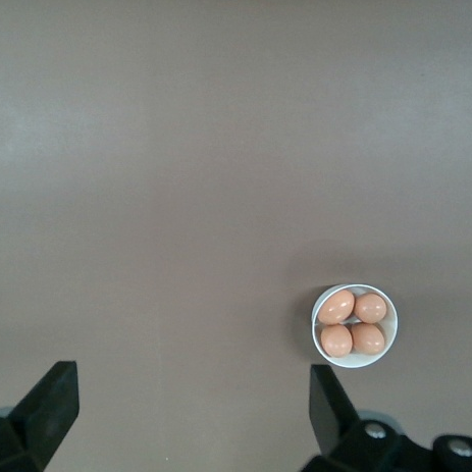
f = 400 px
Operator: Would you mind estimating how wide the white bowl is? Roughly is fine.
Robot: Approx. 0.11 m.
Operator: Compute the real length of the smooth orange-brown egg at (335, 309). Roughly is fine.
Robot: Approx. 0.06 m.
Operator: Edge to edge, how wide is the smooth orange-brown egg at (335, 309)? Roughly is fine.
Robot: Approx. 0.04 m.
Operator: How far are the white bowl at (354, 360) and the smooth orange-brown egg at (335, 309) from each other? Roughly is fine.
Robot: Approx. 0.08 m.
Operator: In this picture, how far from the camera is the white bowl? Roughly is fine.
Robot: Approx. 0.54 m.
